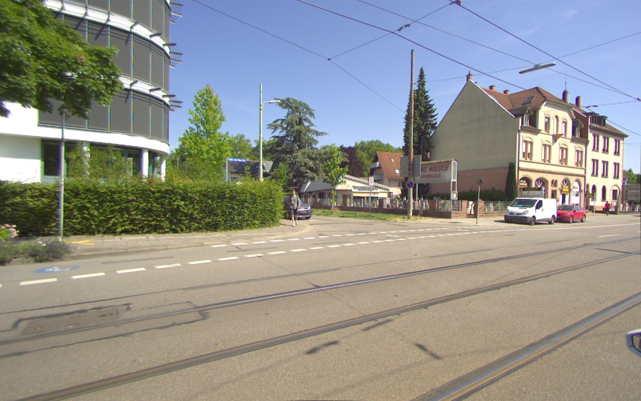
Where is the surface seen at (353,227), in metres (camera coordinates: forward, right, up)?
(15.21, 1.43, -1.10)

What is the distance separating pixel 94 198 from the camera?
1097 centimetres

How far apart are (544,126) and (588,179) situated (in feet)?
43.5

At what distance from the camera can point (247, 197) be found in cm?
1433

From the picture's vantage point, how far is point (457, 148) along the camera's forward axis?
1683 inches

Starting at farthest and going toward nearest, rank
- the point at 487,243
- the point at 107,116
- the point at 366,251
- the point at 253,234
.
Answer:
the point at 107,116 → the point at 253,234 → the point at 487,243 → the point at 366,251

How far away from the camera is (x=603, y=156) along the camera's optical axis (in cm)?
4791

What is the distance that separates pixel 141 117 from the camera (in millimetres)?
19283

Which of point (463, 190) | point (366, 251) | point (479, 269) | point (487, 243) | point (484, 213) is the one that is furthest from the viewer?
point (463, 190)

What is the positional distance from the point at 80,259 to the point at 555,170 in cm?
4858

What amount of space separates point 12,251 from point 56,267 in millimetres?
1727

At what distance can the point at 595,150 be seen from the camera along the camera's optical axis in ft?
153

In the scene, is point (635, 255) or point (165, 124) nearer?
point (635, 255)

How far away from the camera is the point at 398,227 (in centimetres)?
1636

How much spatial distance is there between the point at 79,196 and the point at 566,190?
50969mm

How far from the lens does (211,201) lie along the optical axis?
42.9 feet

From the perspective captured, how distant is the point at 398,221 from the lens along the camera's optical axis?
19822mm

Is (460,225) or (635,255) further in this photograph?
(460,225)

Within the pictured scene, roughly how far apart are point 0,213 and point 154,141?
11068mm

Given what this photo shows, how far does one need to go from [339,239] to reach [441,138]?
126ft

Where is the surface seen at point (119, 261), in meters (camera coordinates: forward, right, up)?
(7.23, -4.48, -1.23)

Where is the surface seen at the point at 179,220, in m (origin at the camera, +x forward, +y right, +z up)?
(12.55, -5.49, -0.66)
